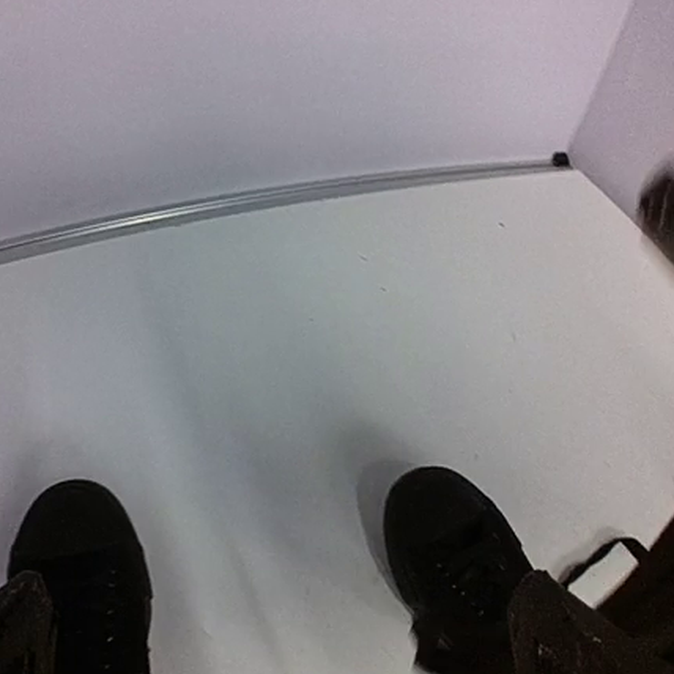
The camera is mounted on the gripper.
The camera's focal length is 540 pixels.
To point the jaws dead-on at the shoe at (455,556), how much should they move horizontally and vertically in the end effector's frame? Right 0.102 m, down 0.165 m
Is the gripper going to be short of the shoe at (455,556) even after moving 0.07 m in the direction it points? Yes
